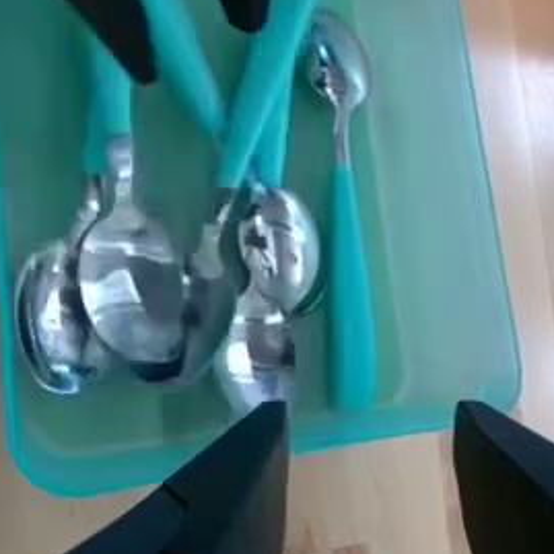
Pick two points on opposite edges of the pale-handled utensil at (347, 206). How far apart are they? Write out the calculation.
Physical size ≈ 18.2 cm
Opposite edges: (332, 14), (364, 406)
Apparent size = √((364 - 332)² + (406 - 14)²) = 393 px
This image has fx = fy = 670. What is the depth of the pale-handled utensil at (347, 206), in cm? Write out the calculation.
Depth = focal length × physical size / apparent size = 670 × 18.2 / 393 = 31.0 cm
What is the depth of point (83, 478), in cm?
24.7
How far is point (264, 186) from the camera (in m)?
0.282
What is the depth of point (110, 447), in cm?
25.3
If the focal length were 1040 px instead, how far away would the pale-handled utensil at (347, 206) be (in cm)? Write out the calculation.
Depth = focal length × physical size / apparent size = 1040 × 18.2 / 393 = 48.2 cm
